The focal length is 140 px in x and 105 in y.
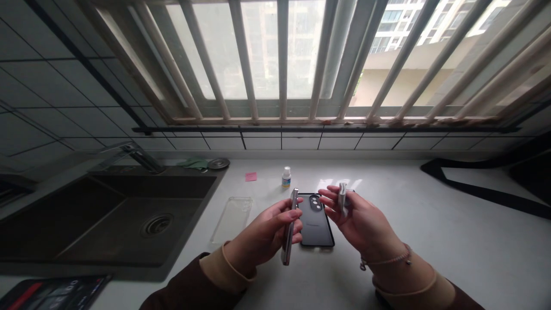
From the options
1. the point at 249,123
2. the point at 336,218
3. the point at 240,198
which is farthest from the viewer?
the point at 249,123

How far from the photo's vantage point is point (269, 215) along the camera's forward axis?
0.853ft

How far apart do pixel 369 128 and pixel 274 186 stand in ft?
1.409

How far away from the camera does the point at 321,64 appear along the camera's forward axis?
35.9cm

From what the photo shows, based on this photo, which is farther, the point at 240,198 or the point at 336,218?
the point at 240,198

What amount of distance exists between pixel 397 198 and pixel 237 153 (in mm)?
627

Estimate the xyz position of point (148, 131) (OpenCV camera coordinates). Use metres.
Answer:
(-0.486, -0.120, 0.513)

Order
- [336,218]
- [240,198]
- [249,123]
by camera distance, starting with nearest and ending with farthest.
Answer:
[336,218], [240,198], [249,123]

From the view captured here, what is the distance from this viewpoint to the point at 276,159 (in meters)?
0.589

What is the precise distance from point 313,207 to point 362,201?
0.554 feet

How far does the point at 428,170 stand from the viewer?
514 mm

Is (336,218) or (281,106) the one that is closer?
(336,218)

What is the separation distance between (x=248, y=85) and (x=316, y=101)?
0.215 meters

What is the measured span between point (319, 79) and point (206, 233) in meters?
0.609

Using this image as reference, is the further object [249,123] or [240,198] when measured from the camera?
[249,123]

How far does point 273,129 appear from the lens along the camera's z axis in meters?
0.497

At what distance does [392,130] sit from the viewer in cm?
49.2

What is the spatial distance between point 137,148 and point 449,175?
1.036 m

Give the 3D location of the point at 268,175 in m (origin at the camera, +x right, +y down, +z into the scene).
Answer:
(-0.041, 0.096, 0.515)

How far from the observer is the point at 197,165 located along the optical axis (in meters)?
0.547

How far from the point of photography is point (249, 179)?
499 millimetres

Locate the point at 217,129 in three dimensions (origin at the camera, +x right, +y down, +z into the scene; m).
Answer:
(-0.227, -0.128, 0.509)

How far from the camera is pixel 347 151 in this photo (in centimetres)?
56.8
